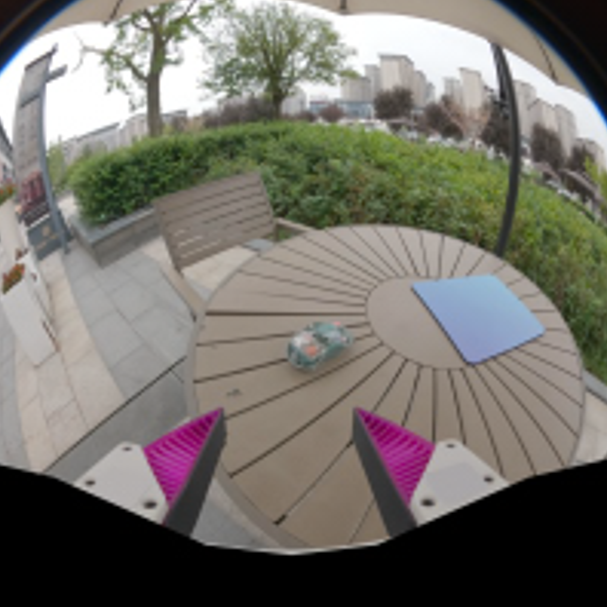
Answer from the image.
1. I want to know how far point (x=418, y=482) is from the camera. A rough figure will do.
about 8 cm
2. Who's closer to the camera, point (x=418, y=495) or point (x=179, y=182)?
point (x=418, y=495)
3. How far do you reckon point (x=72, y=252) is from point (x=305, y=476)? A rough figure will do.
about 454 cm
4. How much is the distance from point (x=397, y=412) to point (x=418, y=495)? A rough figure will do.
about 25 cm
